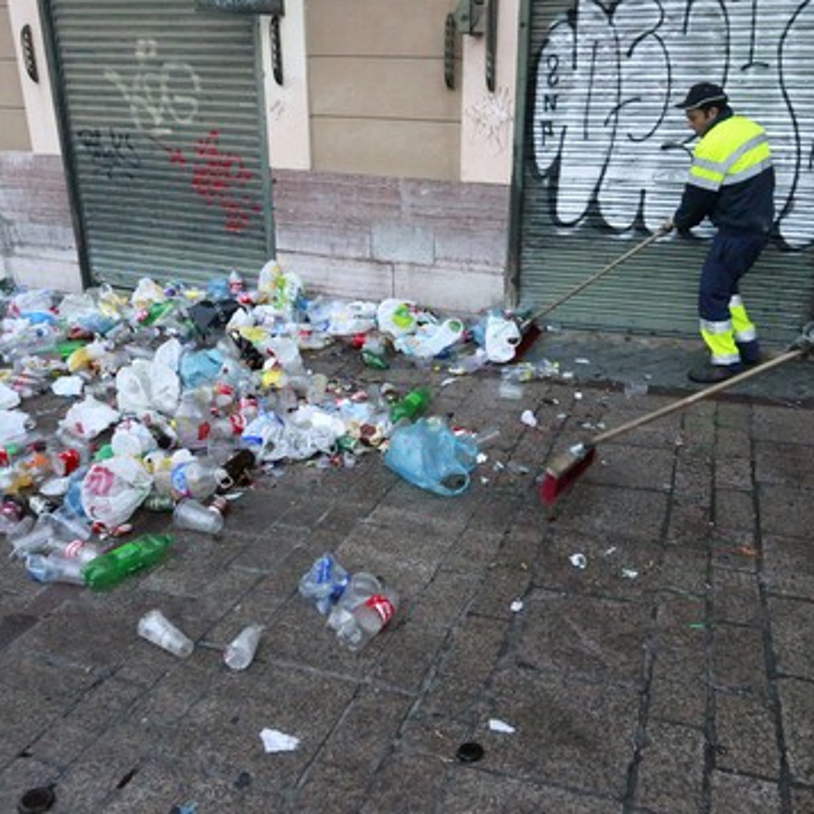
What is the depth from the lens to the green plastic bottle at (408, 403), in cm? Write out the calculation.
Opposite edges: (391, 420), (430, 392)
Actual size across the view ~ 29.1 cm
Apparent size = sqrt((430 - 391)**2 + (420 - 392)**2) = 48 px
Focal length ~ 780 px
Depth = focal length * actual size / apparent size = 780 * 29.1 / 48 = 472.9 cm
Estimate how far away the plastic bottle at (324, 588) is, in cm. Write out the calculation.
Opposite edges: (341, 565), (308, 601)
Actual size across the view ~ 19.5 cm
Apparent size = sqrt((341 - 308)**2 + (601 - 565)**2) = 49 px
Depth = focal length * actual size / apparent size = 780 * 19.5 / 49 = 310.4 cm
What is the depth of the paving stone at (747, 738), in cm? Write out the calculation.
Opposite edges: (746, 692), (746, 772)
Actual size across the view ~ 24.8 cm
Apparent size = 772 - 692 = 80 px
Depth = focal length * actual size / apparent size = 780 * 24.8 / 80 = 241.8 cm
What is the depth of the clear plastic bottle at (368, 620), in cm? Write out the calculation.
Opposite edges: (336, 636), (394, 595)
Actual size across the view ~ 27.0 cm
Apparent size = sqrt((394 - 336)**2 + (636 - 595)**2) = 71 px
Depth = focal length * actual size / apparent size = 780 * 27.0 / 71 = 296.6 cm
